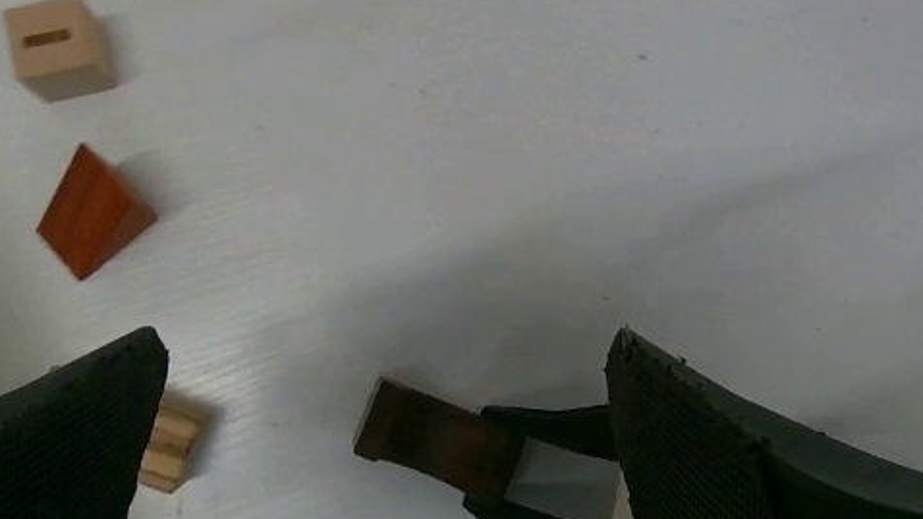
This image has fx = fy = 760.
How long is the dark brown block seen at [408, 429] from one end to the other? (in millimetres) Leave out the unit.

62

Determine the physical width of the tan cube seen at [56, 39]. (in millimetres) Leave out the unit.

37

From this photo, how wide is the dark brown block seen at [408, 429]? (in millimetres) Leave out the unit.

28

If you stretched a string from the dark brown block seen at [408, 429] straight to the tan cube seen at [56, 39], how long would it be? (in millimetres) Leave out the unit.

207

